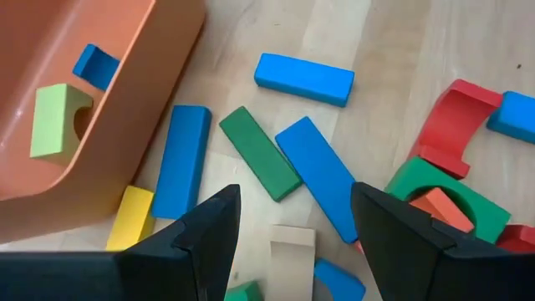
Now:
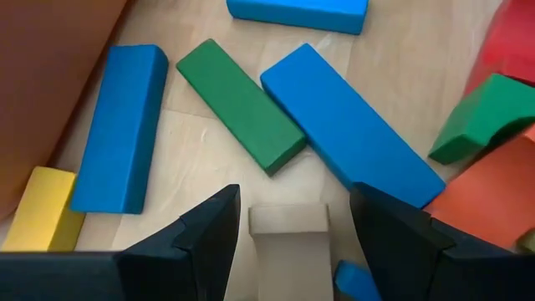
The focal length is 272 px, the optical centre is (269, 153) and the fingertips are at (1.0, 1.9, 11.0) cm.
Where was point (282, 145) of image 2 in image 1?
[286, 185]
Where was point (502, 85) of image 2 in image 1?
[418, 164]
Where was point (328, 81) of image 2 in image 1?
[318, 145]
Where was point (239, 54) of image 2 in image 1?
[260, 113]
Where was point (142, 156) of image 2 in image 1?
[195, 182]
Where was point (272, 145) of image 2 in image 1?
[279, 183]
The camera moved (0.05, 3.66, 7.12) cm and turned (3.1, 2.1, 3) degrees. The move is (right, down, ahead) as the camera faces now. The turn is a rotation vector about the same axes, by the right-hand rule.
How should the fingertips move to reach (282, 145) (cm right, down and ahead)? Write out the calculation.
In image 1: (286, 185)
Lens distortion: small
Without the rotation = (286, 185) rotated by (-3.1, -2.1, -3) degrees = (278, 199)
Disparity in y = 199 - 145 = 54 px
Pixels from centre = 199 - 153 = 46 px
Depth = (focal length * move down - pixels from centre * move ahead) / disparity = (272 * 3.66 - 46 * 7.12) / 54 = (995.52 - 327.52) / 54 = 668 / 54 = 12.4 cm
Right of the camera = (x - centre x) * depth / focal length = (282 - 269) * 12.4 / 272 = 0.6 cm
Down from the camera = (y - centre y) * depth / focal length = (145 - 153) * 12.4 / 272 = -0.4 cm
Offset = (right, down, depth) - fingertips = (0.6, -0.4, 12.4) - (1.0, 1.9, 11.0) = (-0.4, -2.3, 1.4) cm
Between the fingers? no
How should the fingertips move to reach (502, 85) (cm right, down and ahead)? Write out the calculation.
In image 1: (418, 164)
Lens distortion: small
Without the rotation = (418, 164) rotated by (-3.1, -2.1, -3) degrees = (406, 171)
Disparity in x = 406 - 502 = -96 px
Pixels from centre = 406 - 269 = 137 px
Depth = (focal length * move right - pixels from centre * move ahead) / disparity = (272 * 0.05 - 137 * 7.12) / (-96) = (13.6 - 975.44) / (-96) = -961.84 / (-96) = 10.0 cm
Right of the camera = (x - centre x) * depth / focal length = (502 - 269) * 10.0 / 272 = 8.6 cm
Down from the camera = (y - centre y) * depth / focal length = (85 - 153) * 10.0 / 272 = -2.5 cm
Offset = (right, down, depth) - fingertips = (8.6, -2.5, 10.0) - (1.0, 1.9, 11.0) = (7.6, -4.4, -1.0) cm
Between the fingers? no
